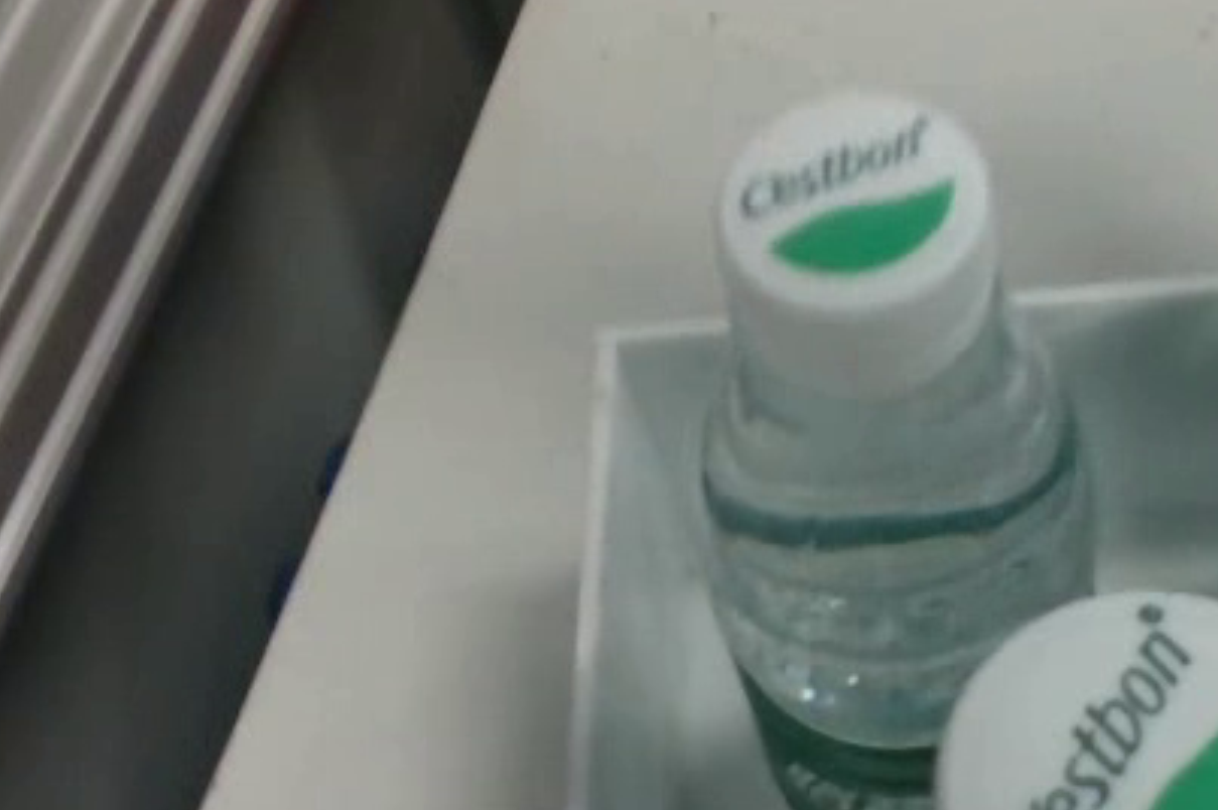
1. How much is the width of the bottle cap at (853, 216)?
Somewhere near 3.1 cm.
